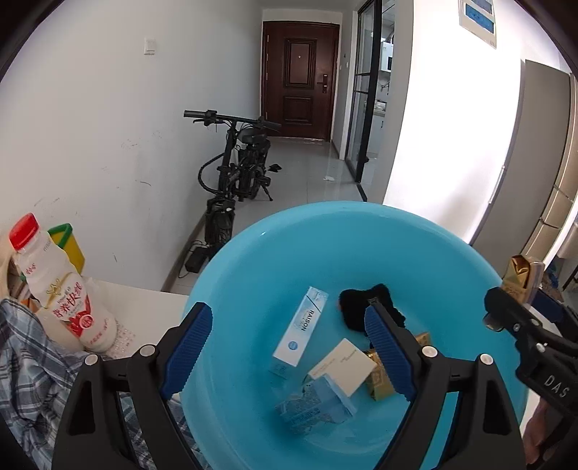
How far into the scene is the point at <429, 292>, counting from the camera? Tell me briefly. That's 9.0 in.
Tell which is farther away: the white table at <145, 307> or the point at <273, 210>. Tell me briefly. Probably the point at <273, 210>.
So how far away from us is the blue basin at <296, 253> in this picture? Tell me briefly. It's roughly 9.4 in from the lens.
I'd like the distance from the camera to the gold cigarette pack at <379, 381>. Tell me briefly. Close to 7.0 in.
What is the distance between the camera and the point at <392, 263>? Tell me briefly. About 10.0 in from the camera.
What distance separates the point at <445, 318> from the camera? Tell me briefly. Looks like 8.0 in.
